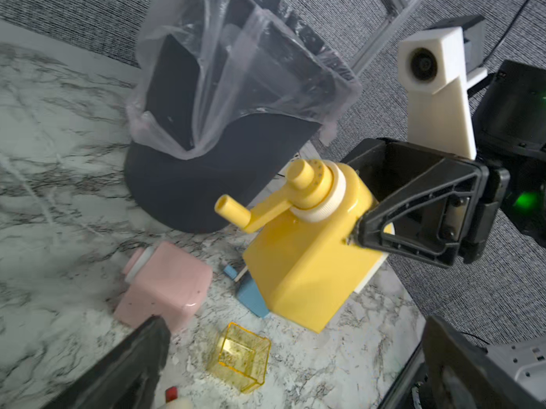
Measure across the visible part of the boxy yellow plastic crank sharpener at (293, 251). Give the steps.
True span ≈ 7.5 cm
Opposite edges: (251, 275), (361, 216)
Apparent span = √((361 − 251)² + (275 − 216)²) = 125 px
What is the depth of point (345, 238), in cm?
14.0
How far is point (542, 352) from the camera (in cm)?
35.2
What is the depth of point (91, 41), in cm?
48.8
